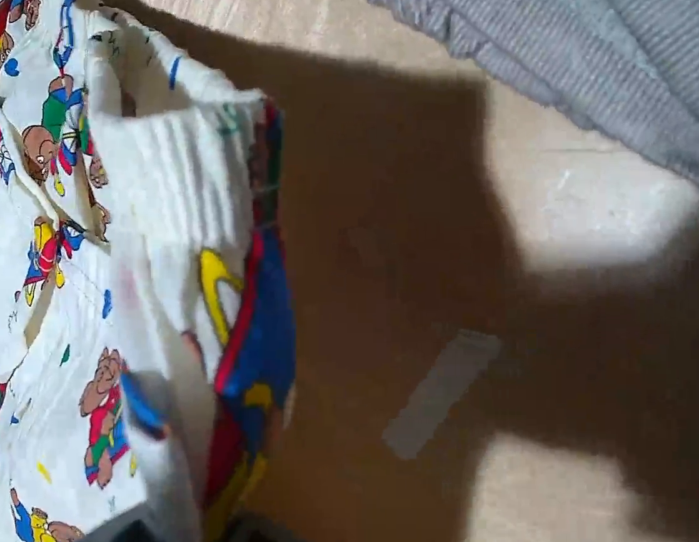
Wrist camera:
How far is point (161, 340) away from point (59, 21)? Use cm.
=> 16 cm.
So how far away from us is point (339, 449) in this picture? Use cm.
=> 18 cm.
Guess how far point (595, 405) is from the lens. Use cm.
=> 14 cm.
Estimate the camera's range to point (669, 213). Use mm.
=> 129 mm.
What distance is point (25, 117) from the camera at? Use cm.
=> 21 cm.
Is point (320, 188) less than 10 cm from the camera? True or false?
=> False.
